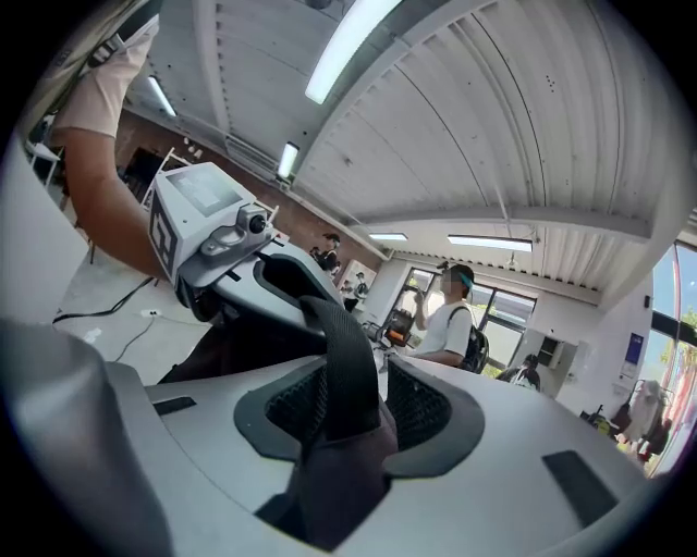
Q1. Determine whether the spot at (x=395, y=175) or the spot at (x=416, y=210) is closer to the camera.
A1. spot at (x=395, y=175)

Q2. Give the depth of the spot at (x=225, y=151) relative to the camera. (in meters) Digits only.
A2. 2.76

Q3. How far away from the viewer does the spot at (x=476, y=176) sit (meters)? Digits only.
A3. 1.40

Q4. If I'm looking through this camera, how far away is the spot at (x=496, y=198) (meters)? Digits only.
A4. 1.49

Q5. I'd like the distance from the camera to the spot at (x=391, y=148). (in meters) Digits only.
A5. 1.66

